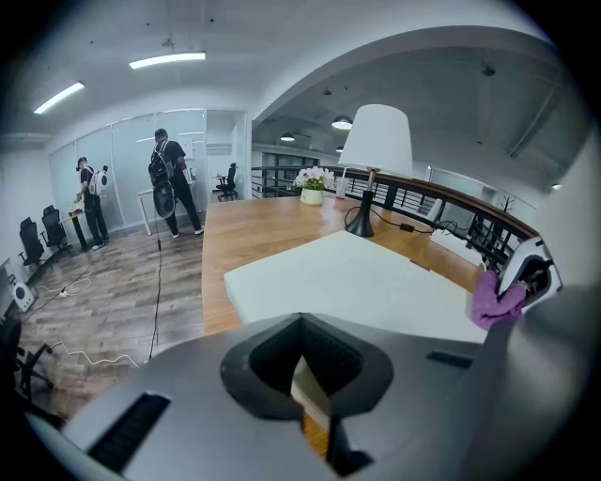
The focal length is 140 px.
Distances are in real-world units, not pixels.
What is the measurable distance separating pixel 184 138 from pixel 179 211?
1.604 m

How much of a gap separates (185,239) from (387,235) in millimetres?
2405

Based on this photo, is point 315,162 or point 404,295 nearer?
point 404,295

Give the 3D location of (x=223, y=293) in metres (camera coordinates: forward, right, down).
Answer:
(0.188, -0.113, 0.077)

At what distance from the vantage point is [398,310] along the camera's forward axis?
0.123m

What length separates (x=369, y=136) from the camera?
0.267 m

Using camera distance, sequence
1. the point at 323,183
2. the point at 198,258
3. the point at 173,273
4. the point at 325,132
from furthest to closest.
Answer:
the point at 325,132 > the point at 198,258 > the point at 173,273 > the point at 323,183

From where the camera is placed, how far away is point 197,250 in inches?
60.93

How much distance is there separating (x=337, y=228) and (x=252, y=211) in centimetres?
34.0

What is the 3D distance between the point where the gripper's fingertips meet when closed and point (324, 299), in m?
0.029

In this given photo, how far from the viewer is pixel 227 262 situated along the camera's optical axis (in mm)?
254

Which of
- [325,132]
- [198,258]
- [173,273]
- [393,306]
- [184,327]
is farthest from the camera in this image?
[325,132]

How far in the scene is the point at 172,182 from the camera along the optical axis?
59.40 inches

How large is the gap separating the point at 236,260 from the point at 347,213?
1.639 feet

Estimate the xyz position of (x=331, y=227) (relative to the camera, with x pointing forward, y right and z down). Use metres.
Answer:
(0.439, 0.099, -0.045)

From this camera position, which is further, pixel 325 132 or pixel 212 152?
pixel 325 132

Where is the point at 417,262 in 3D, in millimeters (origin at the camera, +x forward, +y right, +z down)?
(291, 292, 51)

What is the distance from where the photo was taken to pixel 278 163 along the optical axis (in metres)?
4.793

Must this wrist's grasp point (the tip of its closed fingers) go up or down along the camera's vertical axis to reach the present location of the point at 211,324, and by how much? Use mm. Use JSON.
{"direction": "down", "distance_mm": 48}

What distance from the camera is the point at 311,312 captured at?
0.124 m

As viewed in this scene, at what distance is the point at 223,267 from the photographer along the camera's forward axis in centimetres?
24.1

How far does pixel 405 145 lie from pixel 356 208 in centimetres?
45.9

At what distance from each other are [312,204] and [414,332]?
654mm

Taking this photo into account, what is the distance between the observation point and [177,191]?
5.185 ft

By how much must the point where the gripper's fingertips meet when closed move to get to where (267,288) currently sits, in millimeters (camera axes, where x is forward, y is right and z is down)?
(29, -41, -5)

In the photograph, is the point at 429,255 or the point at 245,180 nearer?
the point at 429,255

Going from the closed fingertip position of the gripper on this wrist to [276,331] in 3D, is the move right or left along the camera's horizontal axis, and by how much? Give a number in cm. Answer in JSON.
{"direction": "left", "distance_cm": 2.2}
